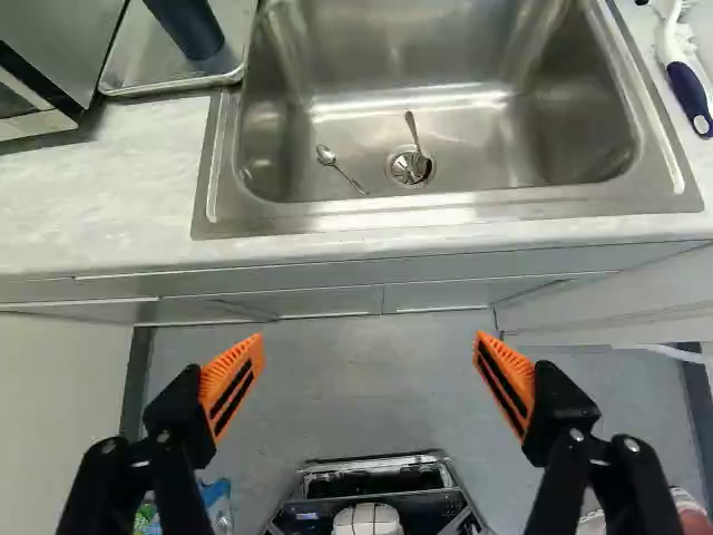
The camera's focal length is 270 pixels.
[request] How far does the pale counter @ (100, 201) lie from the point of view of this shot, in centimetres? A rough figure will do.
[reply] 37
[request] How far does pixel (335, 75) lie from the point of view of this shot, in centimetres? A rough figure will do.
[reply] 56
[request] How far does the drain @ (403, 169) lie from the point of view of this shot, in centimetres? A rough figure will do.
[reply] 59
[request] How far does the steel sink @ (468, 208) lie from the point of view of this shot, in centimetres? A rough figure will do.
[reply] 32
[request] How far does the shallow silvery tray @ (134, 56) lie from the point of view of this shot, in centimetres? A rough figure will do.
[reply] 40
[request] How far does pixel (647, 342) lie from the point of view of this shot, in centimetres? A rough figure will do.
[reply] 50
